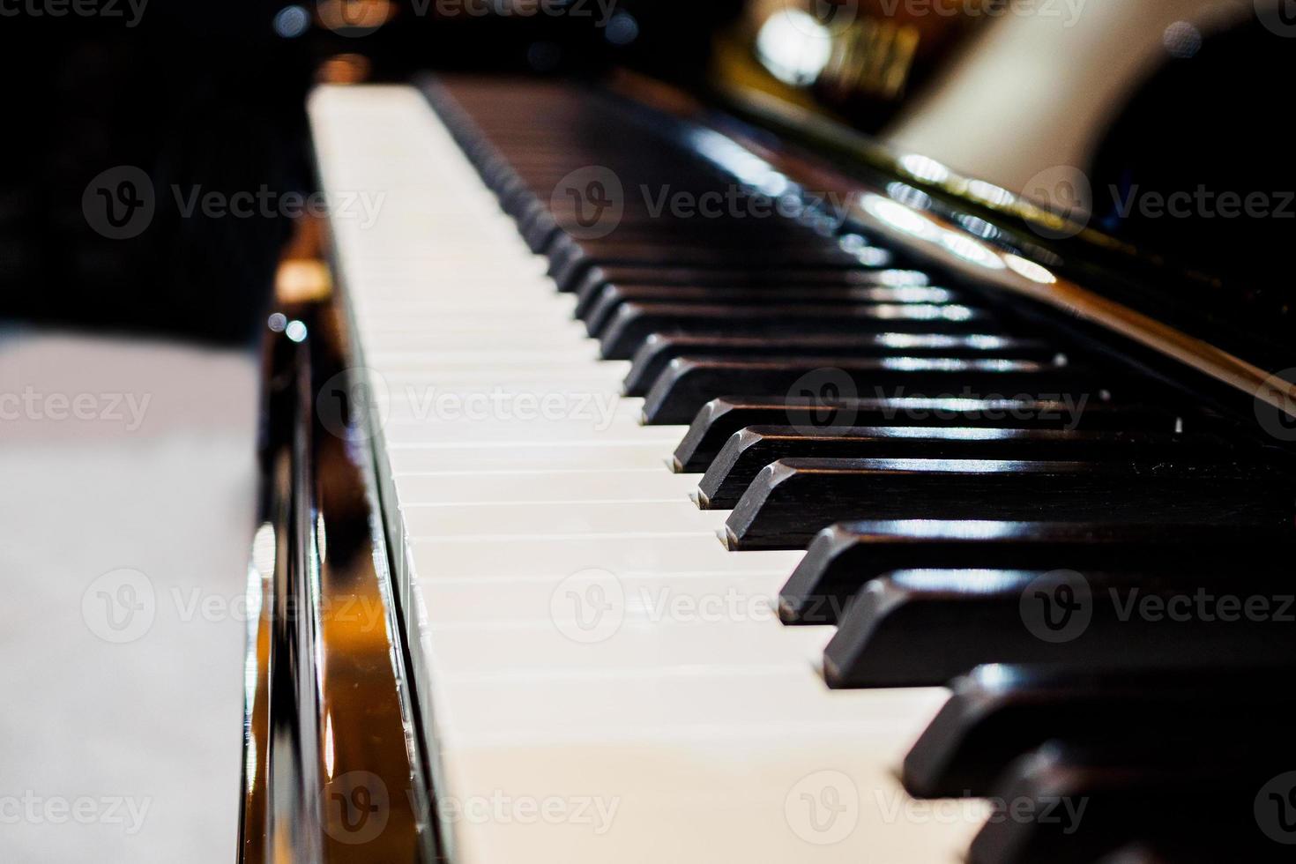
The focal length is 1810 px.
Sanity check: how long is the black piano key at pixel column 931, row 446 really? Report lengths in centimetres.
7.9 cm
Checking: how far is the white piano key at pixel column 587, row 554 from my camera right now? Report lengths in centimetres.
25.2 cm
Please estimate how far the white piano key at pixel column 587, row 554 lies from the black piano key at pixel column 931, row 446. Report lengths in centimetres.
5.9 cm
